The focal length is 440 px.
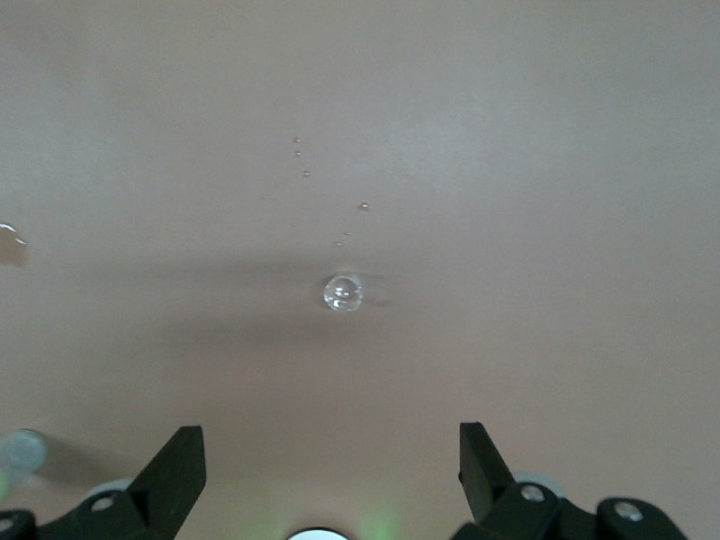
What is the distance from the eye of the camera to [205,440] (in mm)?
704

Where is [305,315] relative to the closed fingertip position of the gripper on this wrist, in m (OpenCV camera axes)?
(-0.077, 0.007, 0.503)

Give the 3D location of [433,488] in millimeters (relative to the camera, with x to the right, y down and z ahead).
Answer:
(117, 359, 716)

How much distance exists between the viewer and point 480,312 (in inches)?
26.10

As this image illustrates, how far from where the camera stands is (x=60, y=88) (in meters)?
0.61

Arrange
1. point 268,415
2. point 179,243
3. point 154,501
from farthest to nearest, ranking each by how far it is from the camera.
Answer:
point 268,415 → point 179,243 → point 154,501

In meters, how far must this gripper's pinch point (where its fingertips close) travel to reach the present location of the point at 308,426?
0.57

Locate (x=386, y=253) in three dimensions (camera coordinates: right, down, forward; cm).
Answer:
(3.5, -2.7, 64.9)

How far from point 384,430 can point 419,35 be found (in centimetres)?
59.0

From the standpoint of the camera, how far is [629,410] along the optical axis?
689mm

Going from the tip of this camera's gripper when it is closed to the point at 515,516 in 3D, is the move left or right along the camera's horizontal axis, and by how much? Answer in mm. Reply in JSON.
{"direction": "right", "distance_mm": 45}

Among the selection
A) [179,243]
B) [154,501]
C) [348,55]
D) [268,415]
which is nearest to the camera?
[154,501]

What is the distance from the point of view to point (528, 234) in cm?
64.2

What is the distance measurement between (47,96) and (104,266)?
9.88 inches

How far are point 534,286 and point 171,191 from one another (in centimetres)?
55.8

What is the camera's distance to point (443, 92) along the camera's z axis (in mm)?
608

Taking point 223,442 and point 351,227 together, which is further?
point 223,442

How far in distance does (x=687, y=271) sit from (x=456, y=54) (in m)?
0.47

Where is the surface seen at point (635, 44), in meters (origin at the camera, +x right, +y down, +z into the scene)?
(0.374, -0.312, 0.593)

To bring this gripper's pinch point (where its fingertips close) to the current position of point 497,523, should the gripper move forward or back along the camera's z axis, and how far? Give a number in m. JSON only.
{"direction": "back", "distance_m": 0.068}

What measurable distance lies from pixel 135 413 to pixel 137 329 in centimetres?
14.3

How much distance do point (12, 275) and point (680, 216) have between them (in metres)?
1.00

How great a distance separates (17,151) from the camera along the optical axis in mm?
628

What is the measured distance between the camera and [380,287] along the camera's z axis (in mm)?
658

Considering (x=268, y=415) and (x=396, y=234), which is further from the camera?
(x=268, y=415)

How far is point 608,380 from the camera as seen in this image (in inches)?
26.82

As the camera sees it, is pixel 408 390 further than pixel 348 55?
Yes
